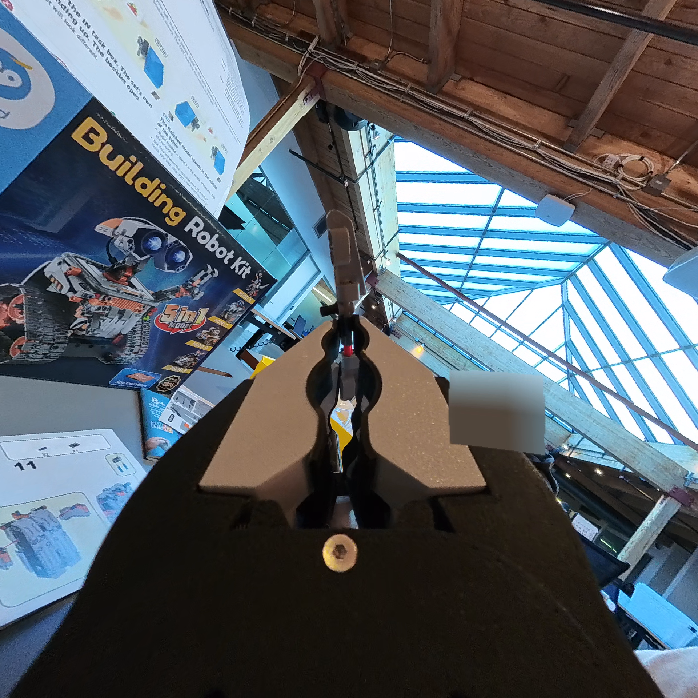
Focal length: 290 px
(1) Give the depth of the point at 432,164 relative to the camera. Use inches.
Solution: 182.1 in, roughly.
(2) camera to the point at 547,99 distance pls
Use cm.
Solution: Approximately 227.8 cm.
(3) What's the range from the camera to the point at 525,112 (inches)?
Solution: The depth is 93.0 in.
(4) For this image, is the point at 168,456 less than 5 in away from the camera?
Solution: yep
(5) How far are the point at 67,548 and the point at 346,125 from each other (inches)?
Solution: Looks like 156.0 in.
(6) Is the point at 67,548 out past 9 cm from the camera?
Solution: yep
